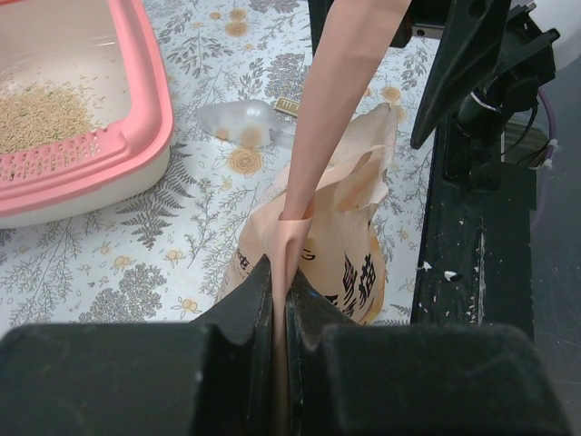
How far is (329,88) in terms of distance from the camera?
8.3 cm

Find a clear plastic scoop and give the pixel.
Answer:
(238,123)

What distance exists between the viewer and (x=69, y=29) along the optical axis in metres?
0.541

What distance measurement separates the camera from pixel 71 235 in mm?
416

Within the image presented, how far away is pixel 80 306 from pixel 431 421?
42.4 cm

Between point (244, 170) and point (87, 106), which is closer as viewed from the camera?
point (244, 170)

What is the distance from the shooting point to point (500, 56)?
0.375 meters

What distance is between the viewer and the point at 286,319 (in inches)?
3.88

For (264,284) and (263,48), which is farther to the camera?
(263,48)

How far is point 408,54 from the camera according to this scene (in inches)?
22.35

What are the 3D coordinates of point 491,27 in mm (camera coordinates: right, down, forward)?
(118, -110, 199)

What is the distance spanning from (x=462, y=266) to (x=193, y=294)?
30.1cm

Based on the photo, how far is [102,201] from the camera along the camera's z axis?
1.335ft

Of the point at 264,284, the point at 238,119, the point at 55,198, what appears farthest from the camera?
the point at 238,119

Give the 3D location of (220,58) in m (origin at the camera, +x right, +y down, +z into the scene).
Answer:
(-0.101, -0.259, 0.564)

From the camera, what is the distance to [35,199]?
0.343 metres

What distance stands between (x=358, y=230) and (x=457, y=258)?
26.4 centimetres

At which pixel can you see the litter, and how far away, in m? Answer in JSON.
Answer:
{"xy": [41, 118], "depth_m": 0.486}

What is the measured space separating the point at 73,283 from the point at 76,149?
14.6cm
